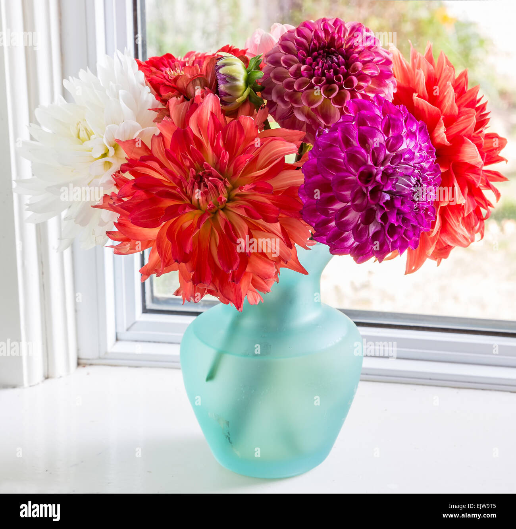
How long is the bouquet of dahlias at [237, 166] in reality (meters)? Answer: 0.329 meters.
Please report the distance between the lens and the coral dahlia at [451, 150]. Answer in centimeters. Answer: 61.9 centimeters.
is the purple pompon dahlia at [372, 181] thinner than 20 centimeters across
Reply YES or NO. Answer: YES.
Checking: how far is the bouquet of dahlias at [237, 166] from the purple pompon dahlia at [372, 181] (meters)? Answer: 0.091 meters.
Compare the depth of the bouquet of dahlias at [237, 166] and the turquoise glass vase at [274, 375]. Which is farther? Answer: The turquoise glass vase.
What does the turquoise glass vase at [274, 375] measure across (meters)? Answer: 0.143 meters.
